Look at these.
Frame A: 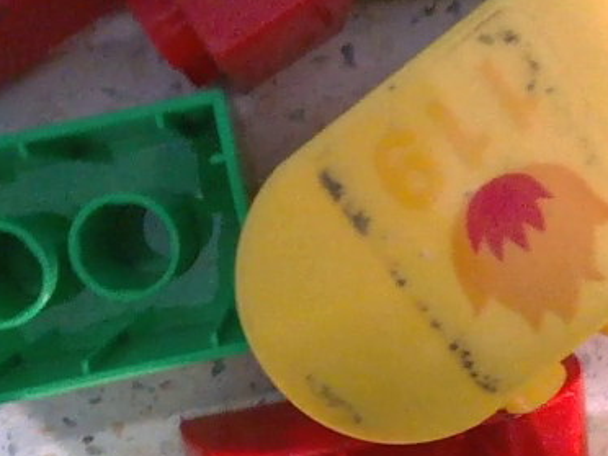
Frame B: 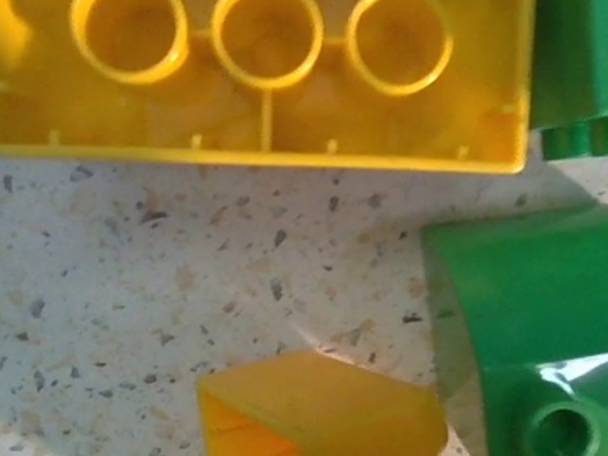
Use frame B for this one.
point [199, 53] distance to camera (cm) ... 8.2
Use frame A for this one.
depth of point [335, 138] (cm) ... 6.9
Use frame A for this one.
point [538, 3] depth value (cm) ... 6.8
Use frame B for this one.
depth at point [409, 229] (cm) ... 10.1
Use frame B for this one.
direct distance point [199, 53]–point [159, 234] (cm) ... 3.1
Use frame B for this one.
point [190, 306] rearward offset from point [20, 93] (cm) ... 2.3
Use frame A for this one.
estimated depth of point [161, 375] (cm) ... 10.3
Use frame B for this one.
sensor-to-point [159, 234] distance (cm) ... 10.1
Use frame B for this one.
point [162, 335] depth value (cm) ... 10.2
